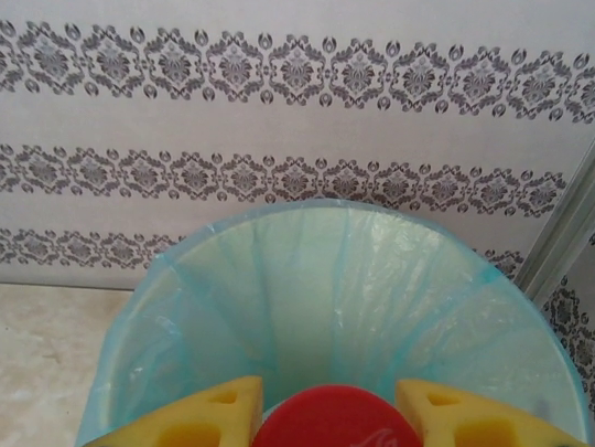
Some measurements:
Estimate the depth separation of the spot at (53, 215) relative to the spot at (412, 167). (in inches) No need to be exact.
3 in
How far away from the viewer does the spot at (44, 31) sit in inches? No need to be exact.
16 in
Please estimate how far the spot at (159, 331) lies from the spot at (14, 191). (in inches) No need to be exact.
16 in
